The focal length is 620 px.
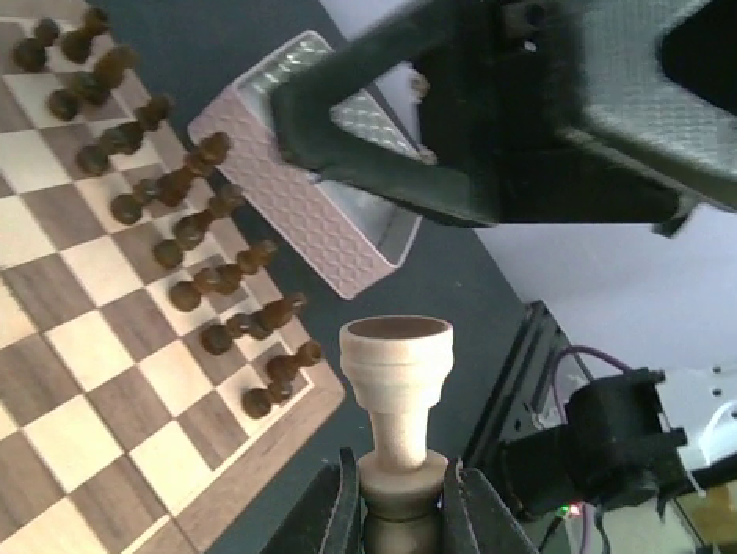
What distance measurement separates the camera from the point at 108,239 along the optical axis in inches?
12.06

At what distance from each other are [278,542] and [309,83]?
0.295 feet

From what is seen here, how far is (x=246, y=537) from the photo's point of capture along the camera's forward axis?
0.31m

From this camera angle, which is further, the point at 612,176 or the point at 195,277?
the point at 195,277

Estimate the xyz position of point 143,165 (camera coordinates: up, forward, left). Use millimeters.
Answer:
(61, 346, 124)

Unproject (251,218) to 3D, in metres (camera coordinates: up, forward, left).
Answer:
(0.040, 0.431, 0.080)

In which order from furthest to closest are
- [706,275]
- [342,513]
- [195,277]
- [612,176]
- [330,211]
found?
[706,275]
[330,211]
[195,277]
[612,176]
[342,513]

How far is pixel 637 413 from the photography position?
423 millimetres

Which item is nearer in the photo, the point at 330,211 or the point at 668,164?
the point at 668,164

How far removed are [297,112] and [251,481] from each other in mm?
224

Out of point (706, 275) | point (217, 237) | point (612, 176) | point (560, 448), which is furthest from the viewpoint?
point (706, 275)

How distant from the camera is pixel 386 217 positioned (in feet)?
1.89

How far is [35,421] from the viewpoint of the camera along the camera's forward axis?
0.790 ft

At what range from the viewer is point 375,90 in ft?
2.33

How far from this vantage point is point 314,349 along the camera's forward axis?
0.34 m

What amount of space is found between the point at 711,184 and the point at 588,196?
0.06m

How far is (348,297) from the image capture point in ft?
1.53

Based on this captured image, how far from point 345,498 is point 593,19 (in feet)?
0.22

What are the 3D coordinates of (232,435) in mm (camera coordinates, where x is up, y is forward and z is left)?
(-78, 305, 66)

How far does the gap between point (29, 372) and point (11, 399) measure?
0.042ft

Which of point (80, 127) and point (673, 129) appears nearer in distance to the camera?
point (673, 129)

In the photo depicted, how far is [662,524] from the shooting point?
0.71 m

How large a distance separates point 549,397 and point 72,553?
0.52 m
